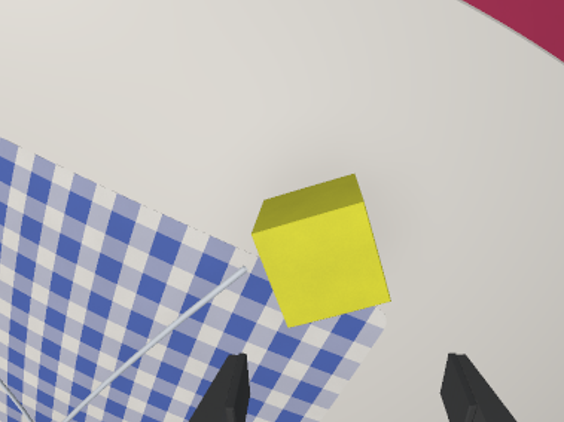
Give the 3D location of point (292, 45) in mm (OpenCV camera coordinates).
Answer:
(4, -82, 210)

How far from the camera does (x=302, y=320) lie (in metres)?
0.20

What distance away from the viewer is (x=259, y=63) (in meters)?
0.21

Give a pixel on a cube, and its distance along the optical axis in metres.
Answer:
(320, 251), 0.190 metres

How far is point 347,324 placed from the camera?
0.26 m

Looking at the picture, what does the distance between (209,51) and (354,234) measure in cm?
11.6

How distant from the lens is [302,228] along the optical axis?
187 millimetres

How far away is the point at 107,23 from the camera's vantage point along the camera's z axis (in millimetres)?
211

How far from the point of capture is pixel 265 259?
0.19 meters

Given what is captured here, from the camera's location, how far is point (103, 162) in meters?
0.24

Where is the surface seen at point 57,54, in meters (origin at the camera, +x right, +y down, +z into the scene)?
(-0.125, -0.088, 0.218)

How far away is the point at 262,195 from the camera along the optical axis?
0.24 meters
